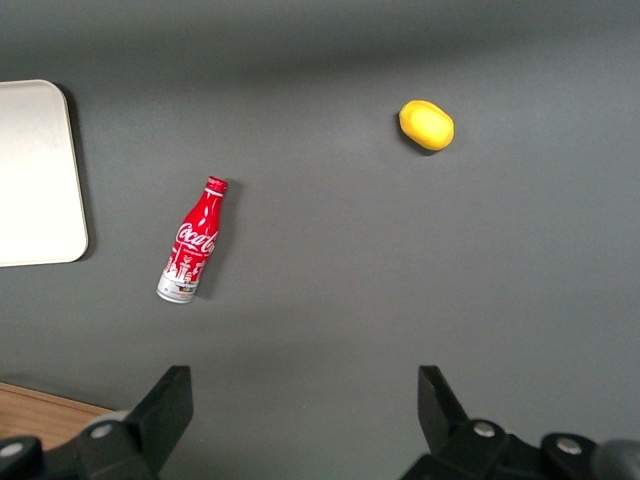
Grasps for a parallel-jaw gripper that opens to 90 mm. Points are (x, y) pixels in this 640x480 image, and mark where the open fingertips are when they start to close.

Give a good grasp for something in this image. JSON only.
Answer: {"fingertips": [[175, 230], [221, 250]]}

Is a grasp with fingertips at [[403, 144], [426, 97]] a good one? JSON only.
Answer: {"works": true}

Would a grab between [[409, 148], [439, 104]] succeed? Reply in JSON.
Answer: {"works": true}

